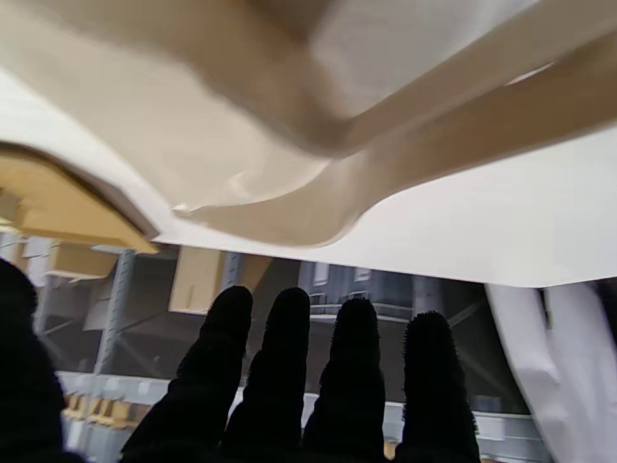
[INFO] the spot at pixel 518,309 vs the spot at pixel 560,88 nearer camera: spot at pixel 560,88
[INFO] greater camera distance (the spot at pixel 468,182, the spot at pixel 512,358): spot at pixel 512,358
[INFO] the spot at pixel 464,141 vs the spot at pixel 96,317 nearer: spot at pixel 464,141
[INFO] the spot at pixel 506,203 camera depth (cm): 26
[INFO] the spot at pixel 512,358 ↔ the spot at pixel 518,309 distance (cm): 8
